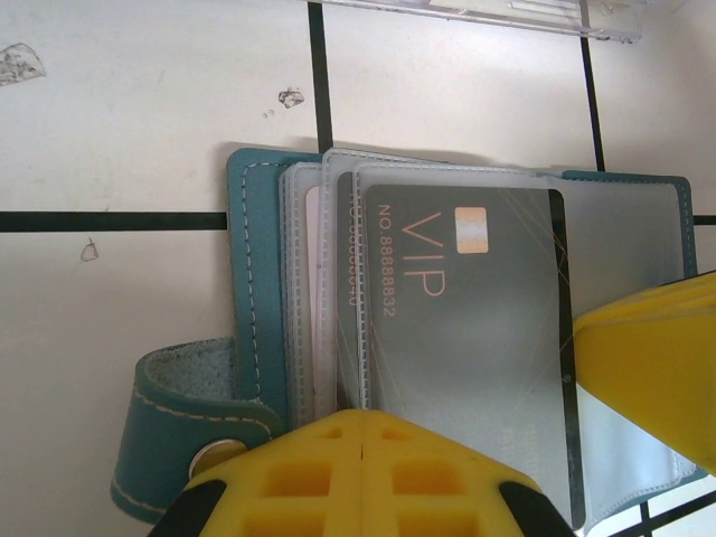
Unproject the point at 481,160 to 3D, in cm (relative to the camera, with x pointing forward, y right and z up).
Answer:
(12.9, 3.7, 3.2)

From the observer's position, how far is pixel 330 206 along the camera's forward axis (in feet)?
0.314

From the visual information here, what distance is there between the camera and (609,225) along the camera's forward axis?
0.423 feet

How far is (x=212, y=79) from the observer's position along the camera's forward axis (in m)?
0.099

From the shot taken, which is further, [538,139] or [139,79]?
[538,139]

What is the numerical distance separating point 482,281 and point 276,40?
0.251 feet

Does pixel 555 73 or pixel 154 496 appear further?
pixel 555 73

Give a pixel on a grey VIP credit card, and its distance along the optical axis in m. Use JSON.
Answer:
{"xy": [470, 336], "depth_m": 0.105}

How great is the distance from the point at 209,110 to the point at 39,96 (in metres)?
0.032

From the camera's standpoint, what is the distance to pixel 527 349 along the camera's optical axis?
0.111m

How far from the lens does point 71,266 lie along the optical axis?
0.085 meters

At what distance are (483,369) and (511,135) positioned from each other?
7.3 centimetres

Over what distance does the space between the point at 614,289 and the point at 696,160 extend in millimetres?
89

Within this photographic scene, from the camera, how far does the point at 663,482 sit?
5.24 inches

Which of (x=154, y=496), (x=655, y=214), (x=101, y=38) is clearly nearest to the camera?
(x=154, y=496)

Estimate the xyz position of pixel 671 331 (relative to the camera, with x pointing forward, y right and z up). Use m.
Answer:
(0.090, 0.065, -0.012)

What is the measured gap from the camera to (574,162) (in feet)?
0.475

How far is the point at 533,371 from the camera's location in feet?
0.364
